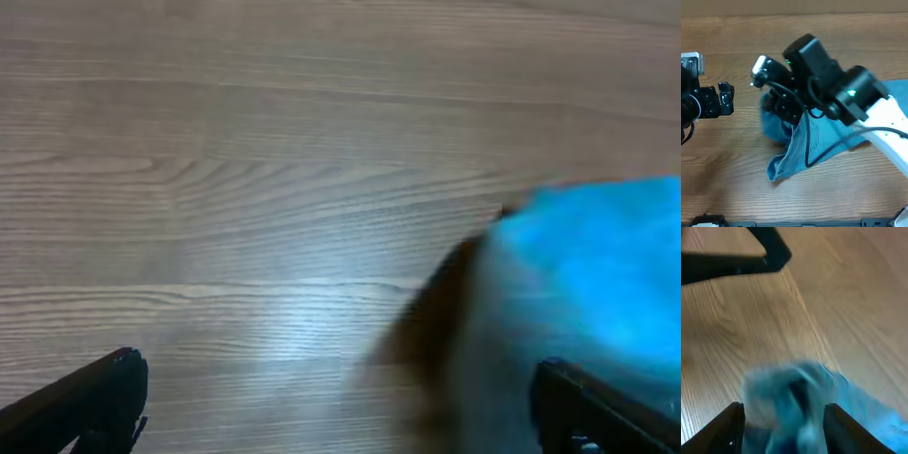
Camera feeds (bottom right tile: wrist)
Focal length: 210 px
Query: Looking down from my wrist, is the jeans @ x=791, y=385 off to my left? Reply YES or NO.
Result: NO
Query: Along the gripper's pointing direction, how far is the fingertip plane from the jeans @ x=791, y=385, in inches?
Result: 9.8in
